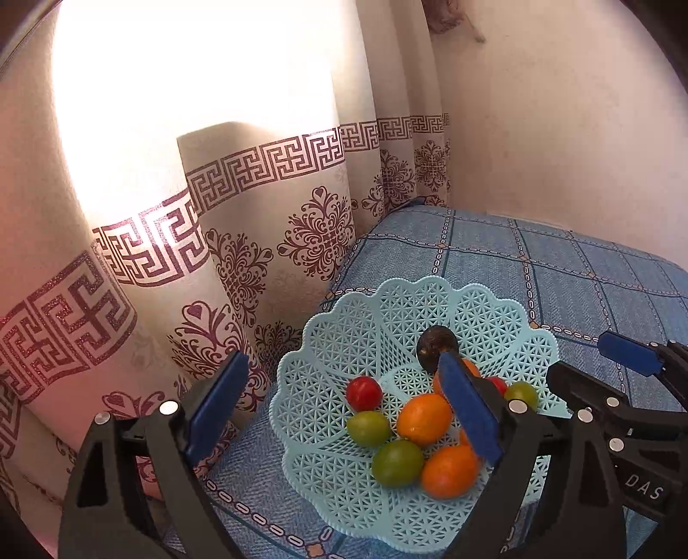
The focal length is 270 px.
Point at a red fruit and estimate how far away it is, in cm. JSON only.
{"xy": [364, 393], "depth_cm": 18.9}
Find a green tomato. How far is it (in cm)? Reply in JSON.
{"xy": [397, 462], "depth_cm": 13.3}
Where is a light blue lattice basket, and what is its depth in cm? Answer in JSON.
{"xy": [371, 334], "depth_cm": 23.8}
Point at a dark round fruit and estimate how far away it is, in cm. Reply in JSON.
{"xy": [435, 340], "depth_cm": 20.7}
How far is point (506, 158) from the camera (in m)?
0.816
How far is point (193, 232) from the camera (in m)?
0.145
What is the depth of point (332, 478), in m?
0.137
